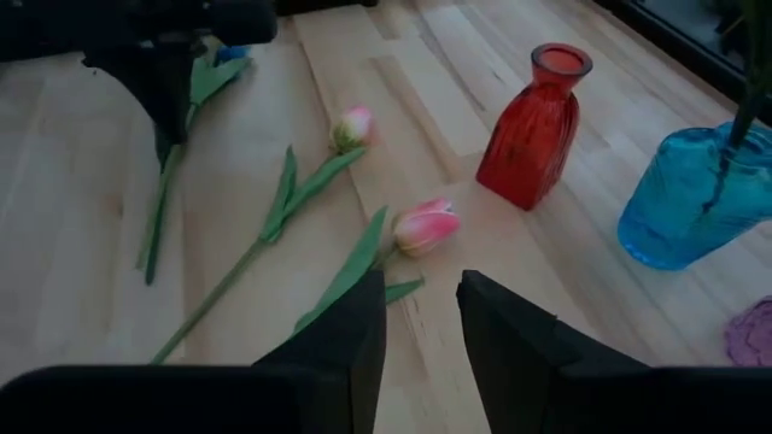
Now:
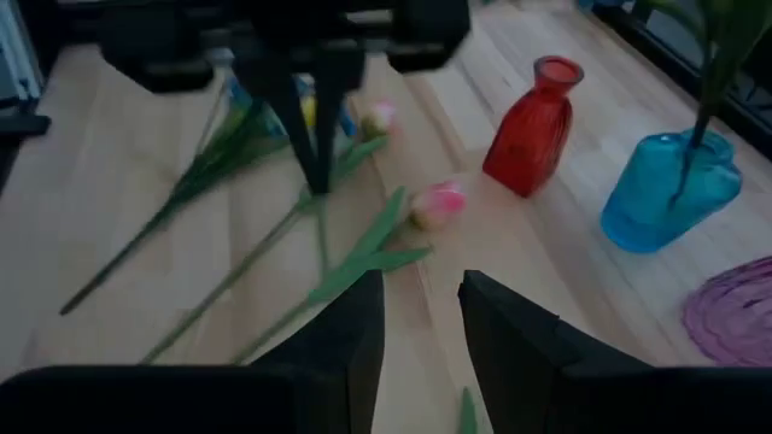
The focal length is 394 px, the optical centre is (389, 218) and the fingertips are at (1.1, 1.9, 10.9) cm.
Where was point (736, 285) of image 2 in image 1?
out of view
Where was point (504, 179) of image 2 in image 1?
[503, 189]
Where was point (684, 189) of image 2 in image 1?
[721, 196]
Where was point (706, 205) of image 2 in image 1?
[747, 215]
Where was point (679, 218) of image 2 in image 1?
[714, 230]
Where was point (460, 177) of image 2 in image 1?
[451, 190]
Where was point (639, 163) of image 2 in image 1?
[664, 165]
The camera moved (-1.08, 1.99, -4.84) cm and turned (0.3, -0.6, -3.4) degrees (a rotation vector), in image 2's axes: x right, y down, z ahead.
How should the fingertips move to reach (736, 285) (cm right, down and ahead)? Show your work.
In image 1: out of view, so can't triangulate
Estimated depth ~ 24.8 cm
Right of the camera ~ 22.1 cm
Down from the camera ~ 4.2 cm
Offset = (right, down, depth) - fingertips = (22.1, 4.2, 24.8) - (1.1, 1.9, 10.9) = (21.0, 2.3, 13.9) cm
Between the fingers? no
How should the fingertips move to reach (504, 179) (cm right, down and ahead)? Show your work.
In image 1: (503, 189)
Lens distortion: small
Without the rotation = (503, 189) rotated by (-0.3, 0.6, 3.4) degrees = (509, 198)
Shift in y = 198 - 179 = 19 px
Pixels from centre = 198 - 218 = -20 px
Depth = (focal length * move down - pixels from centre * move ahead) / shift = (394 * 1.99 - (-20) * (-4.84)) / 19 = (784.06 - 96.8) / 19 = 687.26 / 19 = 36.2 cm
Right of the camera = (x - centre x) * depth / focal length = (504 - 389) * 36.2 / 394 = 10.6 cm
Down from the camera = (y - centre y) * depth / focal length = (179 - 218) * 36.2 / 394 = -3.6 cm
Offset = (right, down, depth) - fingertips = (10.6, -3.6, 36.2) - (1.1, 1.9, 10.9) = (9.5, -5.5, 25.3) cm
Between the fingers? no
